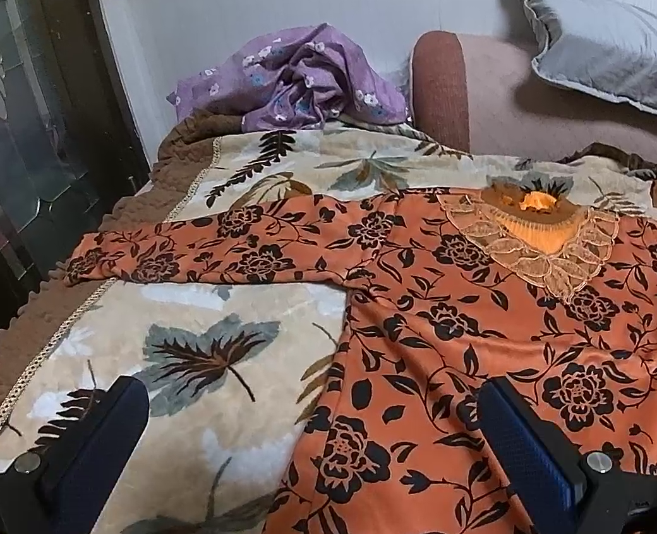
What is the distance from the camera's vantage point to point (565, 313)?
35.9 centimetres

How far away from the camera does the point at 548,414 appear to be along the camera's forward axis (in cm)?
27.4

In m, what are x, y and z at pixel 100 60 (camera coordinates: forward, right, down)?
(0.865, -0.646, -0.593)

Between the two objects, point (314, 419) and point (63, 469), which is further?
point (314, 419)

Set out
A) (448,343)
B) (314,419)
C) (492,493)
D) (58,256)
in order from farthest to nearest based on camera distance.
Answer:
(58,256) > (448,343) > (314,419) > (492,493)

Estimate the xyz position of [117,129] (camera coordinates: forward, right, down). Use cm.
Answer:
(99.0, -62.3, -41.0)

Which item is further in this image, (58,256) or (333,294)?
(58,256)

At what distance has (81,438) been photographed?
0.232 feet

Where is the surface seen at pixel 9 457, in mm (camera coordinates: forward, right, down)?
(260, -321, 195)

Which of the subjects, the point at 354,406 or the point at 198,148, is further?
the point at 198,148

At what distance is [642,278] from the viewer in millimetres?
378

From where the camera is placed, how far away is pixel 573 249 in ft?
1.41

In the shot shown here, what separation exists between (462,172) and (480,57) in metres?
0.27

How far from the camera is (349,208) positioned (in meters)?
0.53

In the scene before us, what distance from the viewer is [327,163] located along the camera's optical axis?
62.7cm

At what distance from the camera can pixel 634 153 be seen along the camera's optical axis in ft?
1.82

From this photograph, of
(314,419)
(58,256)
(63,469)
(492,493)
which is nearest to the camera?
(63,469)

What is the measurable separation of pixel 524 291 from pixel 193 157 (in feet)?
2.04

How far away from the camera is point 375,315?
1.201 ft

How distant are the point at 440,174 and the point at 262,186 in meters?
0.28

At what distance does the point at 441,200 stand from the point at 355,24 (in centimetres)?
59.9

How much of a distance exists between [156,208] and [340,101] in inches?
14.89

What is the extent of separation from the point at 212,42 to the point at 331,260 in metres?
0.85
